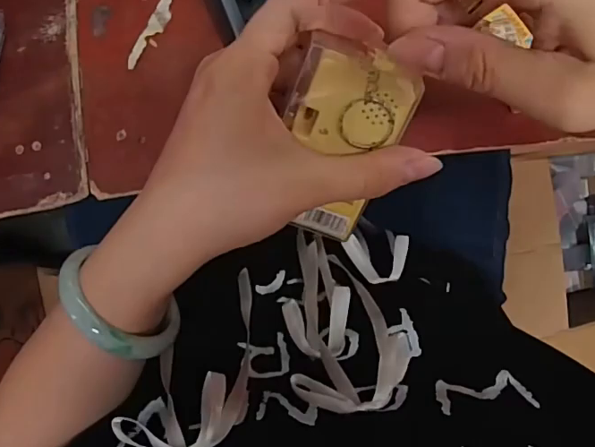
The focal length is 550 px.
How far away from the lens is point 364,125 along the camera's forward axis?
0.236m

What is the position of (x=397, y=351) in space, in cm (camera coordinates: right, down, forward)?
(5.3, 6.7, 27.9)

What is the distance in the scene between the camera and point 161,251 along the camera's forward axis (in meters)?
0.233

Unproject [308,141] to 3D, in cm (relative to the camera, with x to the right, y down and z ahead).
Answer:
(0.5, -3.6, 24.1)

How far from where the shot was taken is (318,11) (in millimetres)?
226

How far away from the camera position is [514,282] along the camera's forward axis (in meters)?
0.762

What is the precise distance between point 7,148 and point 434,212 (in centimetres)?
38.8

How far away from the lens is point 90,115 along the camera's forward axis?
1.401 ft

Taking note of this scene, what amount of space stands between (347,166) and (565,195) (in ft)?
3.005

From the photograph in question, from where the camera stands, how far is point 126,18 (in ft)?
1.407

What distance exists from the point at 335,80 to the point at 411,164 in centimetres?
4.8

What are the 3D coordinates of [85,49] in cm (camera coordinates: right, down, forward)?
(-18.0, -15.1, 42.8)

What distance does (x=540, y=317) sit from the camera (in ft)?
2.537

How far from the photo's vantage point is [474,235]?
52.1cm

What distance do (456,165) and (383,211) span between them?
86 mm

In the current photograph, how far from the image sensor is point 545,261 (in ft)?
2.544
